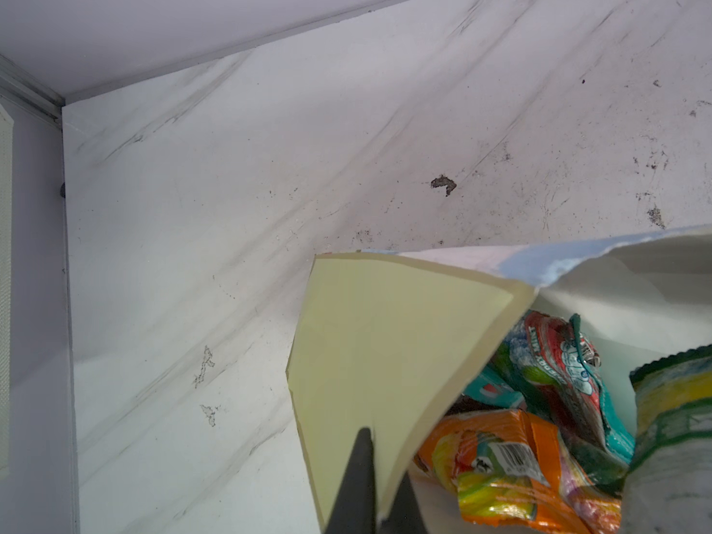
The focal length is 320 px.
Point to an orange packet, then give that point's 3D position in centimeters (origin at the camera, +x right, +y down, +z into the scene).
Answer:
[500, 463], at (6.3, 8.0, 13.9)

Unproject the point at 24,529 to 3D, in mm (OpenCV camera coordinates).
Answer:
(-358, 267, 384)

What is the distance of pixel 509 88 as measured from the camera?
42.5 centimetres

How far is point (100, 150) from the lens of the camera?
509 millimetres

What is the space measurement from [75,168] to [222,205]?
0.242m

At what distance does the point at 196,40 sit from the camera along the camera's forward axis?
507 mm

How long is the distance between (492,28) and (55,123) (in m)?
0.672

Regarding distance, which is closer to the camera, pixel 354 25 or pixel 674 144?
pixel 674 144

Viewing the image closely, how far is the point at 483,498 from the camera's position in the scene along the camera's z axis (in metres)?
0.127

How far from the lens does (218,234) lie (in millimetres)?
455

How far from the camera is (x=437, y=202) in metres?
0.415

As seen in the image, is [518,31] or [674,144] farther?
[518,31]

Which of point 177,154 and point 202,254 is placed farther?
point 177,154

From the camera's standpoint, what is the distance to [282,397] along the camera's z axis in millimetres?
405

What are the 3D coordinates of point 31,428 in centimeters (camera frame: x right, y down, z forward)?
(-37.5, 17.6, 40.8)

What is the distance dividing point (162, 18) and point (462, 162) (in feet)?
1.497

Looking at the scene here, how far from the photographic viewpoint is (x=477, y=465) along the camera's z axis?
14.0 cm

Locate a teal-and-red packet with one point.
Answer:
(570, 373)

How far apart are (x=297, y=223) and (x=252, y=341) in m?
0.152
